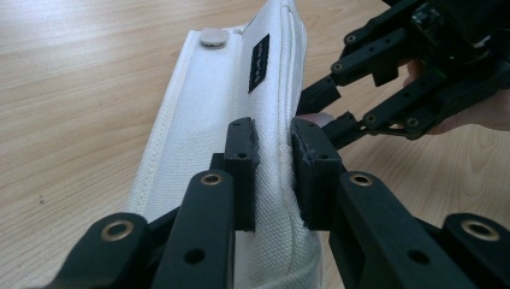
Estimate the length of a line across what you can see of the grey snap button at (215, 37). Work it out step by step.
Real span ≈ 2.6 cm
Endpoints: (200, 37), (227, 37)
Span in pixels = 227 - 200 = 27 px
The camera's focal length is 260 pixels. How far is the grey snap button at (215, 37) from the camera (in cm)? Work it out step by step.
Depth = focal length × real span / span in pixels = 260 × 2.6 / 27 = 25.0 cm
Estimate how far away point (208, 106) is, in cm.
20.7
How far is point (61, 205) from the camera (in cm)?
15.2
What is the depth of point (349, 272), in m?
0.069
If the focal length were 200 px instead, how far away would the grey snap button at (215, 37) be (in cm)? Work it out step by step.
Depth = focal length × real span / span in pixels = 200 × 2.6 / 27 = 19.3 cm
